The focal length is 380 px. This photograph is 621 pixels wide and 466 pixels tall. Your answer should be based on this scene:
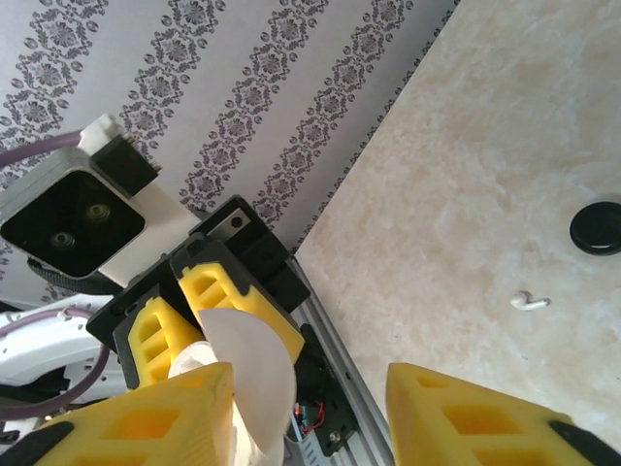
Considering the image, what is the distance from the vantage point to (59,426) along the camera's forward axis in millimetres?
62

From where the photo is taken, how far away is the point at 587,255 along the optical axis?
0.348 meters

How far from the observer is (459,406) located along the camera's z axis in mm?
70

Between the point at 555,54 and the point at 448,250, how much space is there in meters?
0.260

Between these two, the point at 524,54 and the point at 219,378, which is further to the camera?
the point at 524,54

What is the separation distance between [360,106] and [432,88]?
0.518ft

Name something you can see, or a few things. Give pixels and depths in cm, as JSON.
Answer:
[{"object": "lid", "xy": [254, 374], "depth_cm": 10.1}, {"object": "small black disc", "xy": [602, 228], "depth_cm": 32.9}]

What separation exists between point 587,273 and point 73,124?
2.252ft

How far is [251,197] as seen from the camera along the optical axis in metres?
0.739

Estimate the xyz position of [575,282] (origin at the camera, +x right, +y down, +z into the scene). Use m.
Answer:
(0.244, 0.041, 0.348)

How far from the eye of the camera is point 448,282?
17.97 inches

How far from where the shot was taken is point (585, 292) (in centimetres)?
33.9

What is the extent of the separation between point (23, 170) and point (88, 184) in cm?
56.9

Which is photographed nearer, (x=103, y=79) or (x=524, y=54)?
(x=524, y=54)

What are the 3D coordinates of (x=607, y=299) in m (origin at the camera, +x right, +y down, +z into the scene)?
(0.255, 0.054, 0.324)

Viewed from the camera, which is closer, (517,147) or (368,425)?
(517,147)

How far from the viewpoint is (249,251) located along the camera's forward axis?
0.205 meters

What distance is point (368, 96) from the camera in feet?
2.345
